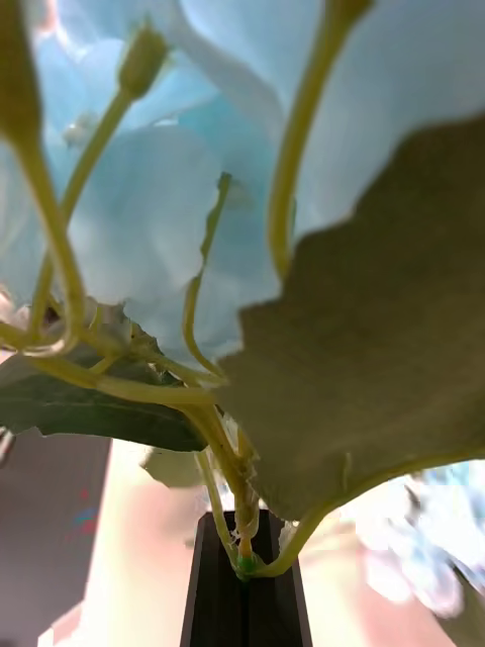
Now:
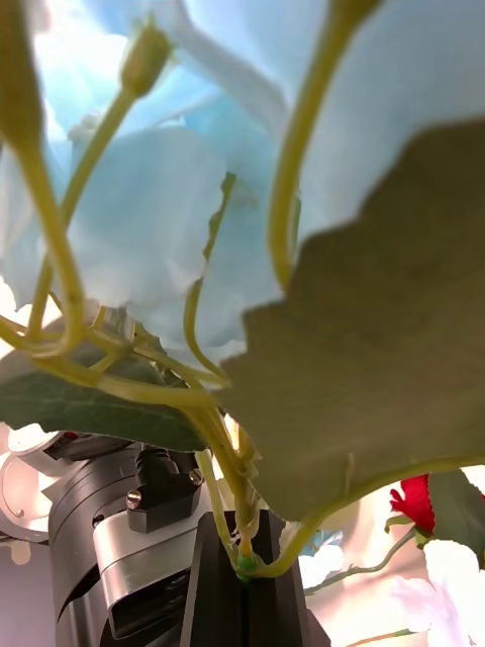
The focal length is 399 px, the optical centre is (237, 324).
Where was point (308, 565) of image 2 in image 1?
hidden
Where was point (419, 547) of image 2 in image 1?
hidden
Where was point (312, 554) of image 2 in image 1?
hidden
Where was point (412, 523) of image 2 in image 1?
hidden
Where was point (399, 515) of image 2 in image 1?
hidden
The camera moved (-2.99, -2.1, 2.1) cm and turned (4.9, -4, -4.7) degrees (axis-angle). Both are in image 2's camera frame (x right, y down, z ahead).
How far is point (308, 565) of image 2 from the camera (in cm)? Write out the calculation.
Same point in image 1: hidden, so can't triangulate
Depth by eye ≈ 43.8 cm
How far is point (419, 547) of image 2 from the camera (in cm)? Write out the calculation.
Same point in image 1: hidden, so can't triangulate
Depth by eye ≈ 39.5 cm
